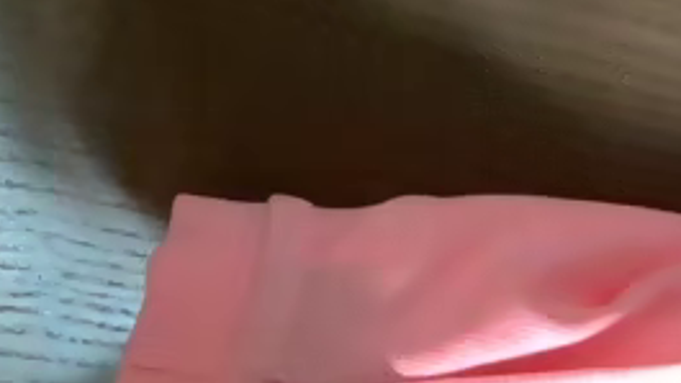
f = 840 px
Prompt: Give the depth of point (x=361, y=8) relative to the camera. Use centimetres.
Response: approximately 14.5 centimetres

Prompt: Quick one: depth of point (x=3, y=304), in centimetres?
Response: approximately 14.6 centimetres

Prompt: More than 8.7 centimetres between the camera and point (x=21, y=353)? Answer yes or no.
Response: yes

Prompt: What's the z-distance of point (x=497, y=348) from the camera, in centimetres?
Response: approximately 14.5 centimetres

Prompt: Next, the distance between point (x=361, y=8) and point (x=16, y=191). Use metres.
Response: approximately 0.067 metres

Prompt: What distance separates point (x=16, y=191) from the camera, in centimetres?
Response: approximately 14.0 centimetres

